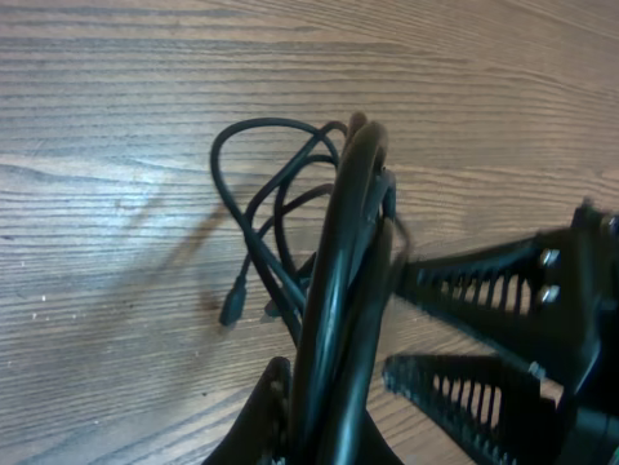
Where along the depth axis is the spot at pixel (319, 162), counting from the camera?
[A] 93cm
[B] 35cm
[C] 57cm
[B] 35cm
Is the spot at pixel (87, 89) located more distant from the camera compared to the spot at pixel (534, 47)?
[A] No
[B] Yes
[A] No
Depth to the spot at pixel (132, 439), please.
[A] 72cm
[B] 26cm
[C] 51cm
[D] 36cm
[B] 26cm
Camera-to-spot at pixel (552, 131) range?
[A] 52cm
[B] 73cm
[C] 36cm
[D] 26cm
[A] 52cm
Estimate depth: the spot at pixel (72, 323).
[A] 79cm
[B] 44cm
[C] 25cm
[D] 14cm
[C] 25cm
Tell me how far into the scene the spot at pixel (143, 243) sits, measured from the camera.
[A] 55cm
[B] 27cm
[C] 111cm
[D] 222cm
[B] 27cm
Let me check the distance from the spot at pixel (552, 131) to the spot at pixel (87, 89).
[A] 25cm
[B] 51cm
[B] 51cm
